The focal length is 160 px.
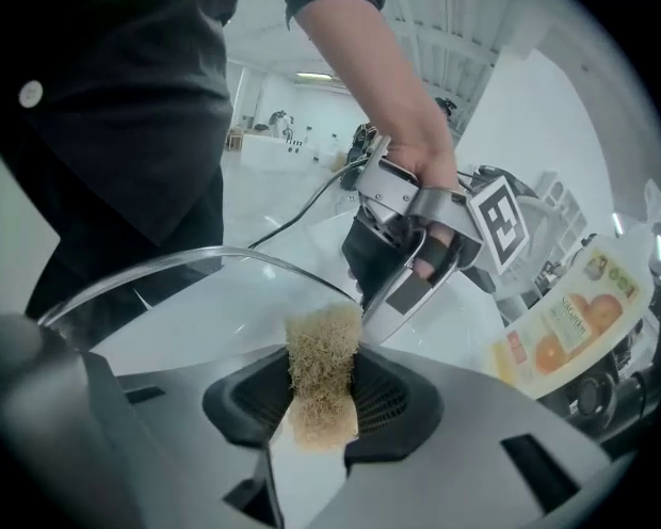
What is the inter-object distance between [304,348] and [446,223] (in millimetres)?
119

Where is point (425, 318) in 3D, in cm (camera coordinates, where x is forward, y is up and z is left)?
(29.4, -10.9, -19.4)

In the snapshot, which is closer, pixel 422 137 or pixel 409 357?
pixel 409 357

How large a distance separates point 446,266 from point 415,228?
1.58 inches

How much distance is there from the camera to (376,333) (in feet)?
0.401

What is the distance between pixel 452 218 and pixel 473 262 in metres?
0.038

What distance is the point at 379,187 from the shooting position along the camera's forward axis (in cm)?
12.5

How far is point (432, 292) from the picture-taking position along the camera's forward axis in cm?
11.0

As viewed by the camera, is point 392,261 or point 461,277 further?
point 461,277

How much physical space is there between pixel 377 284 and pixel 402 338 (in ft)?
0.600

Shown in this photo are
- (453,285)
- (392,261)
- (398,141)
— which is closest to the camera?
(398,141)

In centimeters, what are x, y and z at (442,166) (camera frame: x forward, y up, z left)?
(11.0, 8.3, -9.6)

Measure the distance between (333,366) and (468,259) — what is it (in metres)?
0.120

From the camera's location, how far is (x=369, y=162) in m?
0.126

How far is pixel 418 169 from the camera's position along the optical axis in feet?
0.401

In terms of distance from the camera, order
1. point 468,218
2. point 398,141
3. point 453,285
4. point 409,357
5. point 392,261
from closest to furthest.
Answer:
point 409,357, point 468,218, point 398,141, point 392,261, point 453,285

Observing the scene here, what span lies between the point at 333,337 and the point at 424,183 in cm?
13.7

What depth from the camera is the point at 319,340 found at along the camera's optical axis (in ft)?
0.251

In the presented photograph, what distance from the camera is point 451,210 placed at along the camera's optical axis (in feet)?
0.316

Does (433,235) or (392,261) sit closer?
(433,235)

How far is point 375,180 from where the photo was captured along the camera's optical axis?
0.410 feet

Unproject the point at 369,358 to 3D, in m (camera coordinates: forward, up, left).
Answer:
(0.073, -0.047, -0.020)

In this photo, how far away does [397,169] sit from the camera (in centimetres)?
12.6
